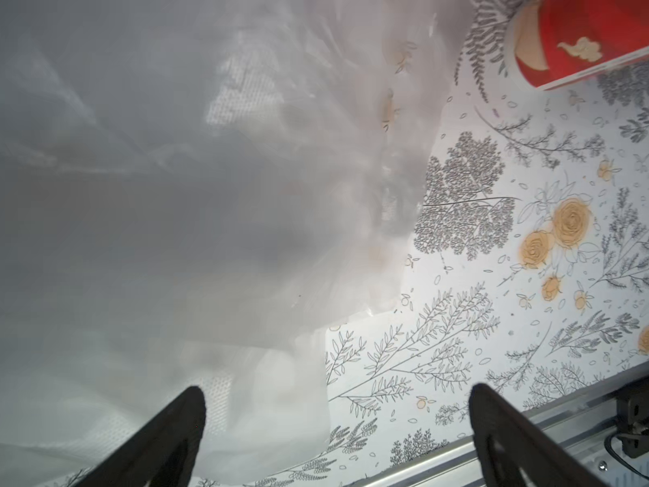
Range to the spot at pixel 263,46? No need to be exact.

16 cm.

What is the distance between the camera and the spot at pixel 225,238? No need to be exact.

17 cm.

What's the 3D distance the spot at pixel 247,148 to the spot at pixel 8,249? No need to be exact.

14 cm.

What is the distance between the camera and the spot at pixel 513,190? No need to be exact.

21 cm.

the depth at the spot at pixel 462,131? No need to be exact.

20 cm.

